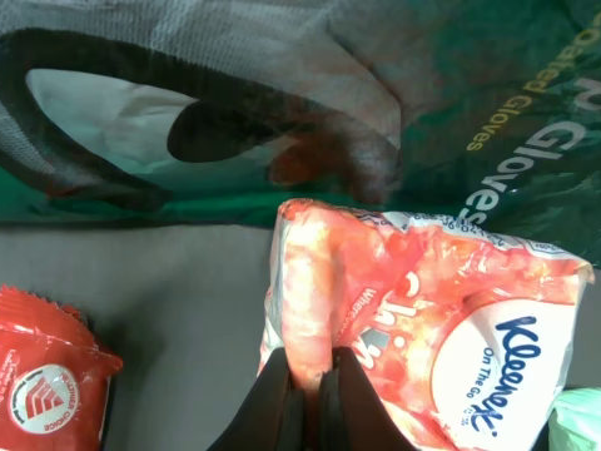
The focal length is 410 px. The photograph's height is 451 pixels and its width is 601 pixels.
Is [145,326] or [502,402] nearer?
[502,402]

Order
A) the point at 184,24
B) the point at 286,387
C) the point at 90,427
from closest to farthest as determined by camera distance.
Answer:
the point at 184,24 → the point at 286,387 → the point at 90,427

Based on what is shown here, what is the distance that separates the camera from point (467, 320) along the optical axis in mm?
78

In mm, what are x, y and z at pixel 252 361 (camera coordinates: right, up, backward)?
(-13, -37, -110)

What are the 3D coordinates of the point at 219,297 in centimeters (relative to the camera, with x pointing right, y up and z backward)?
(-2.1, -1.9, -10.9)

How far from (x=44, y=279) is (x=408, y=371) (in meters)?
0.091

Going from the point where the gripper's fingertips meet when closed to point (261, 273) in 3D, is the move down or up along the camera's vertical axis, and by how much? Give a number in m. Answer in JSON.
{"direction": "up", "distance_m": 0.021}

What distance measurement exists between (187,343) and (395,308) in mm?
59

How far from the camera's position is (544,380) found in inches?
3.07

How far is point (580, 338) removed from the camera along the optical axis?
0.120 meters

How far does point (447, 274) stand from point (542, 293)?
0.063 feet

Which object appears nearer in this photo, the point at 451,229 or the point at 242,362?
the point at 451,229

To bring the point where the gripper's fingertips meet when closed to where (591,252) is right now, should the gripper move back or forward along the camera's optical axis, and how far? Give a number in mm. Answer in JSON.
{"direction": "forward", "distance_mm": 18}

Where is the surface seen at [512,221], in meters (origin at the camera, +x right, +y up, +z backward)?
(0.054, 0.001, -0.102)

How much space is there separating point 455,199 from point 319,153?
37 mm

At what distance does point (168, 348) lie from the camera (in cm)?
10.7

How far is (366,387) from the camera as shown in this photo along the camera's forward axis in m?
0.072

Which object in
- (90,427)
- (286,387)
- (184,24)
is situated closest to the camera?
(184,24)

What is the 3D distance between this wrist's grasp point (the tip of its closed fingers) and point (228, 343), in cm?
2.6

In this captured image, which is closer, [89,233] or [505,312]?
[505,312]

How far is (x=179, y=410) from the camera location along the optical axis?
0.107 m

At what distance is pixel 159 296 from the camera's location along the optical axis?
0.108 metres

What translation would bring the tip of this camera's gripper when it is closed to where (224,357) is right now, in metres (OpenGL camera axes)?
(-0.022, -0.001, -0.014)

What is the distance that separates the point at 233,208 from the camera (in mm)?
95

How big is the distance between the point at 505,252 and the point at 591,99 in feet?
0.096

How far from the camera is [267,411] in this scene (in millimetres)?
65

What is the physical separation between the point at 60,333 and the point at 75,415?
0.73 inches
